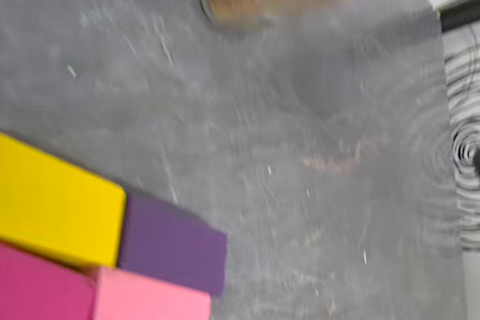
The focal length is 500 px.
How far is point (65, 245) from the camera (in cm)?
17.2
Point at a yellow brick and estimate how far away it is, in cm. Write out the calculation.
Position in the image: (0, 187)
Edges: (12, 244), (44, 152)
Apparent size = √((44 − 12)² + (244 − 152)²) = 97 px
Physical size ≈ 3.1 cm
Depth = focal length × physical size / apparent size = 500 × 3.1 / 97 = 16.0 cm
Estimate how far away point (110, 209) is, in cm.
18.9
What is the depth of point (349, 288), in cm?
38.7
